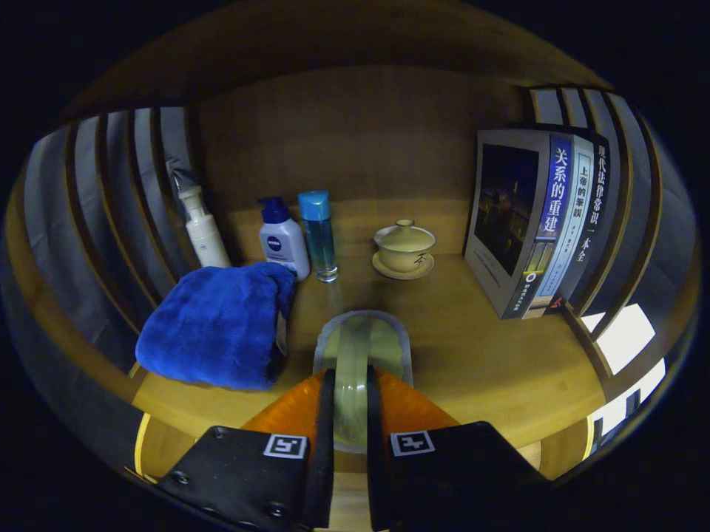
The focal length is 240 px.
<question>how far away is the lidded ceramic cup at pixel [404, 248] from the folded blue towel at pixel [214, 324]
(Unit: millimetres) Number only.</question>
<answer>238</answer>
<question>Distance of the lidded ceramic cup at pixel [404, 248] from the lens (millimetres)? Number only.</question>
<answer>300</answer>
<question>I need to know if the wooden worktop at pixel [461, 348] is closer than 300 mm to the camera. Reply YES or NO.</question>
<answer>YES</answer>
